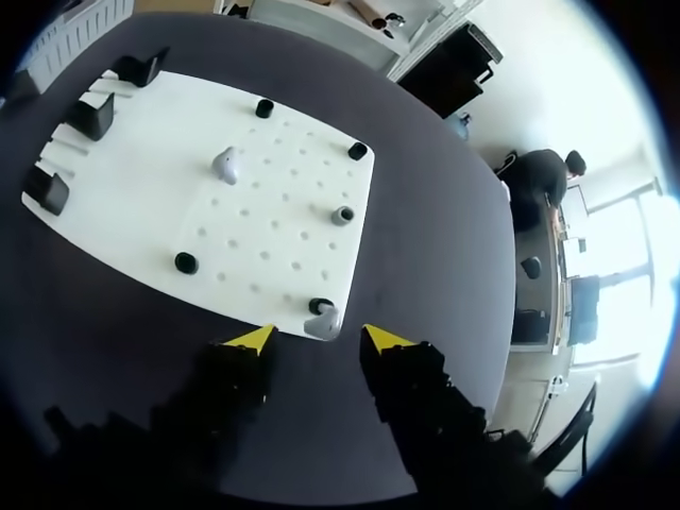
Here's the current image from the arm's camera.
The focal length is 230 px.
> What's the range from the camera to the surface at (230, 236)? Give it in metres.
0.121 m
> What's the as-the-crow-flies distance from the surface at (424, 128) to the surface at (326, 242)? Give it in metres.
0.232 m
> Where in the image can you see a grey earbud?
(322, 322)
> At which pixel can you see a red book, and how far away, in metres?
I can't answer that: there isn't a red book in the photo.
